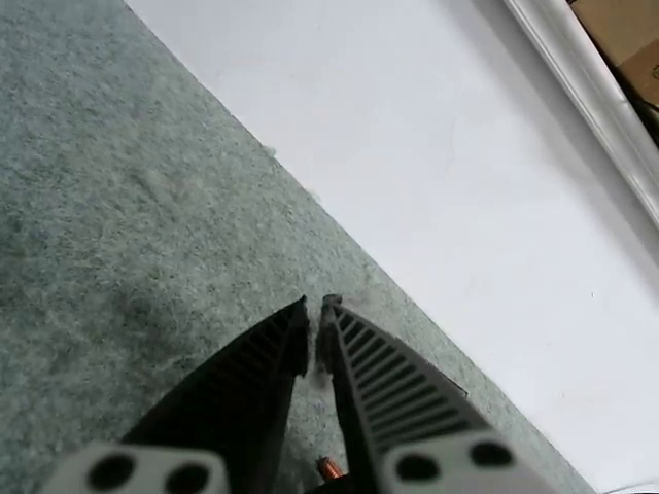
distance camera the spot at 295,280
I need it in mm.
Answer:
roughly 363 millimeters
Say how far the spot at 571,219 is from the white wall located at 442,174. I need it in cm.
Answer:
roughly 13.4 centimeters
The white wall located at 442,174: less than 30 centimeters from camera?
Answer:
no
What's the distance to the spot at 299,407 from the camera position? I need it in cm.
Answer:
roughly 28.7 centimeters
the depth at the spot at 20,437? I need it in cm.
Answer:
roughly 16.8 centimeters
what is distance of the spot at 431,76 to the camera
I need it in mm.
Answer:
roughly 403 millimeters
